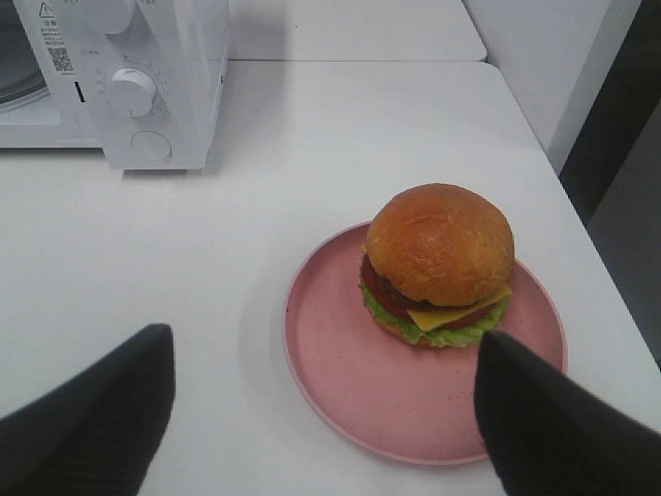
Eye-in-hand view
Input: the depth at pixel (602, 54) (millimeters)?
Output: I'd estimate 490 millimeters.
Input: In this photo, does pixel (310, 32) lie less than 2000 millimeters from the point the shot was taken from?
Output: yes
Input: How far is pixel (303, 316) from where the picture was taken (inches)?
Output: Estimated at 15.6 inches.
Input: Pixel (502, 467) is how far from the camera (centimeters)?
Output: Depth: 10.9 centimeters.
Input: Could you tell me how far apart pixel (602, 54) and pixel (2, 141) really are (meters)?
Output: About 0.558 meters, straight-line.
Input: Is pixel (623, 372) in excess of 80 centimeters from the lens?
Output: no
